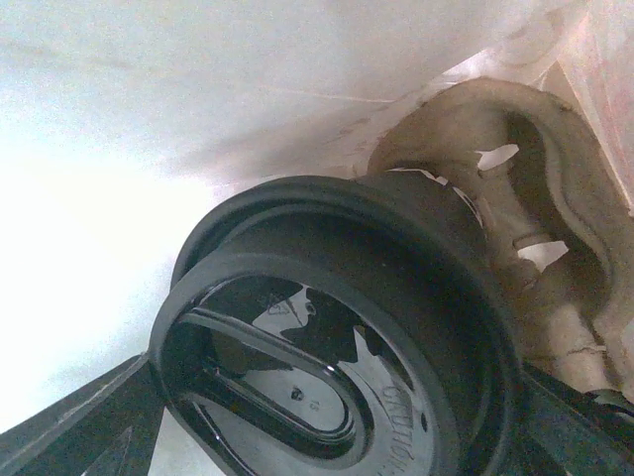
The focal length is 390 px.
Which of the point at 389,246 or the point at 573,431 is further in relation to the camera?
the point at 389,246

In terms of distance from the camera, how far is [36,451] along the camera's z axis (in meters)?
0.056

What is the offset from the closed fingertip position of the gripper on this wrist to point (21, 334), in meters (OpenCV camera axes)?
(-0.131, 0.009, 0.073)

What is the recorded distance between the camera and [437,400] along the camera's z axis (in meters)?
0.068

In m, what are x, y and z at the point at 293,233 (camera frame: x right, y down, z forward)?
(-0.004, -0.001, 0.080)

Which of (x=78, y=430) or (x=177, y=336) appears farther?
(x=177, y=336)

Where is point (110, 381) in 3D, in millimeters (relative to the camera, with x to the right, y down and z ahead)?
(-40, 28, 76)

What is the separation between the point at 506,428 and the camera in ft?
0.251

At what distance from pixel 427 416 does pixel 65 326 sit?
167 millimetres

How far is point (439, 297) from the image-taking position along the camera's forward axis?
7.9cm

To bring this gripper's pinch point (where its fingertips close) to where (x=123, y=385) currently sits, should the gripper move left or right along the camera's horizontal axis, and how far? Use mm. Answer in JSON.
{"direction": "left", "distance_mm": 41}

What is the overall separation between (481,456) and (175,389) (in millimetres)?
70

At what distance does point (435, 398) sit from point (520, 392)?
0.063 feet

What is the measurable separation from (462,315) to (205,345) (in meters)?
0.061

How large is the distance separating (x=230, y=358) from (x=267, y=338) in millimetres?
20

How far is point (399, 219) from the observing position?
0.078 meters

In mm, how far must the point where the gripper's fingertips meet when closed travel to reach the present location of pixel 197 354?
32

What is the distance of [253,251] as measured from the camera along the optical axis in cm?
7.6

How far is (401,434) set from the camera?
75 mm

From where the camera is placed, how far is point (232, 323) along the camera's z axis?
0.082 m

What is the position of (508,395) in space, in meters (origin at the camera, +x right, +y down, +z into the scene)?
(0.039, 0.031, 0.076)

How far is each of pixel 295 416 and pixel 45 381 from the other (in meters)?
0.139

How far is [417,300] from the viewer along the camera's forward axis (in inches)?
2.92

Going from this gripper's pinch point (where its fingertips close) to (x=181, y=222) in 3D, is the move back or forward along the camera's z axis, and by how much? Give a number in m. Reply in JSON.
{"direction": "forward", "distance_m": 0.090}

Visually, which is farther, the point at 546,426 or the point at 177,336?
the point at 177,336
